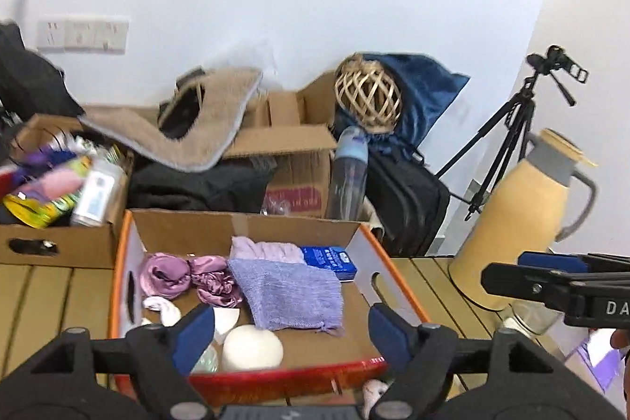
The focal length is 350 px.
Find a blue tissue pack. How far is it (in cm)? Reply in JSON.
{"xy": [332, 258], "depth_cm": 49.4}
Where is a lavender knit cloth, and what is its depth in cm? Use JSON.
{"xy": [285, 294], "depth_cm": 38.2}
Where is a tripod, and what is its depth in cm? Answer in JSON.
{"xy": [517, 112], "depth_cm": 88.2}
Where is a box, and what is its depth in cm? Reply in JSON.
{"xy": [311, 370], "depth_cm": 28.8}
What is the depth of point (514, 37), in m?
1.011
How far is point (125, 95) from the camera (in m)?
0.820
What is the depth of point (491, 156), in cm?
126.6
